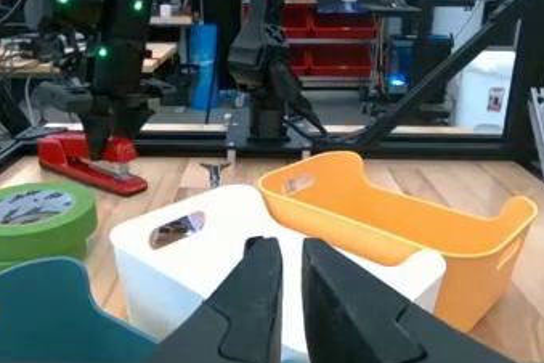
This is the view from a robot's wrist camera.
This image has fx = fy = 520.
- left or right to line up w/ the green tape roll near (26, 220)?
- left
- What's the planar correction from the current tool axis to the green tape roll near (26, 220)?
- 8.0 inches left, 5.4 inches down
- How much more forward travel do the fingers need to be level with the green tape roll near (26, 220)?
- approx. 12.4 inches
